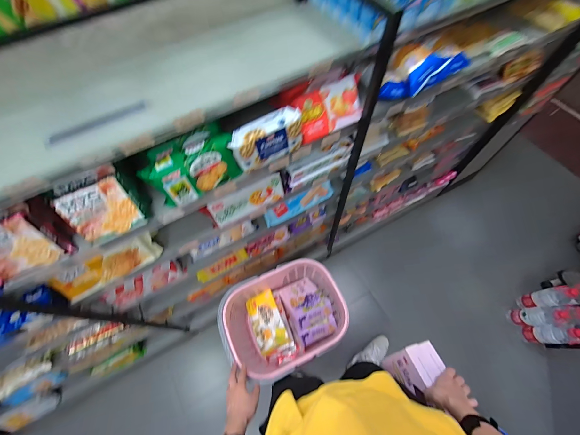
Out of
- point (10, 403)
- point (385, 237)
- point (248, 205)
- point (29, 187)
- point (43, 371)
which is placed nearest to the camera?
point (29, 187)

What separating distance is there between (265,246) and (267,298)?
0.673ft

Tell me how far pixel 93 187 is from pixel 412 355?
35.24 inches

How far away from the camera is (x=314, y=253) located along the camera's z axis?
1.530m

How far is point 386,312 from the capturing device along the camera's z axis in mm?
1545

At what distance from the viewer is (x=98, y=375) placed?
3.928 ft

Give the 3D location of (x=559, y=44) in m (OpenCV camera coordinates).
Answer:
(0.929, -0.597, 0.886)

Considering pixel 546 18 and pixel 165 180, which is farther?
pixel 546 18

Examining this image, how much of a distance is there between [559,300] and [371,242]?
980mm

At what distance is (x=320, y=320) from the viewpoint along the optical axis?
0.889m

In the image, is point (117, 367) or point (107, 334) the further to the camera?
point (117, 367)

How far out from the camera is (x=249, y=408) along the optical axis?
633mm

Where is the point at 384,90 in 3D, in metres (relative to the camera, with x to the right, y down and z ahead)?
(0.245, -0.331, 0.665)

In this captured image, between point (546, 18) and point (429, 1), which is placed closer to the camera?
point (429, 1)

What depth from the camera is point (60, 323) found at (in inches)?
30.53

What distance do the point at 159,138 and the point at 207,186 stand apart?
0.452 ft

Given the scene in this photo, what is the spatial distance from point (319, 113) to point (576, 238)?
207.9 cm

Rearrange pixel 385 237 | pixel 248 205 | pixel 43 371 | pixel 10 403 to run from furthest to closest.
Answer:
pixel 385 237 > pixel 10 403 > pixel 43 371 > pixel 248 205

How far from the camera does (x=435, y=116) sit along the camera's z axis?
88.4 cm

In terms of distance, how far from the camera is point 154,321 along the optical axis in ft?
3.546

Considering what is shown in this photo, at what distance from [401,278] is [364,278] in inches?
9.01

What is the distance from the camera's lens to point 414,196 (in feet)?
5.424

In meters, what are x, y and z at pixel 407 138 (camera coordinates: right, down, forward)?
(0.409, -0.277, 0.897)
